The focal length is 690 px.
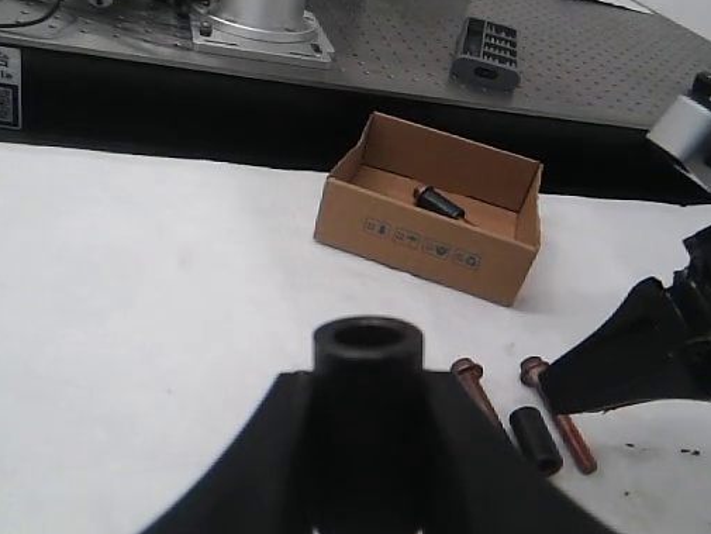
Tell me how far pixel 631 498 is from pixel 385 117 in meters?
0.350

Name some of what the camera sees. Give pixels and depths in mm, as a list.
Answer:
- cardboard box [421, 227]: 469 mm

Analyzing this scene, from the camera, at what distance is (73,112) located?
0.578 metres

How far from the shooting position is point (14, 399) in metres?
0.329

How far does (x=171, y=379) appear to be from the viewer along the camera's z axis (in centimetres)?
35.9

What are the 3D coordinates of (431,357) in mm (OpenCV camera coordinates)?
(46, 54, 421)

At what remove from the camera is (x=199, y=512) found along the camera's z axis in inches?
3.03

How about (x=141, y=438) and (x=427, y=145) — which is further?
(x=427, y=145)

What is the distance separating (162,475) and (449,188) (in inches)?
14.68

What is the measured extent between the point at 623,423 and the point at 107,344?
0.293 metres

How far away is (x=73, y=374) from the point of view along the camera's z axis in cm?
34.9

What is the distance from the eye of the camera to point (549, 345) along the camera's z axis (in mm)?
457

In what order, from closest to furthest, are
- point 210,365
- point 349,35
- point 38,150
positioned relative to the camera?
1. point 210,365
2. point 38,150
3. point 349,35

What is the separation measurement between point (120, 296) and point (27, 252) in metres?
0.066

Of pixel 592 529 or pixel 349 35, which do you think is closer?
pixel 592 529

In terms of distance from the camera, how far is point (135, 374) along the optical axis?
35.8 cm

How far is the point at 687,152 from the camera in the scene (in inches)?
11.88

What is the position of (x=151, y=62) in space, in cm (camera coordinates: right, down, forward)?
(-16.7, -16.7, 56.5)
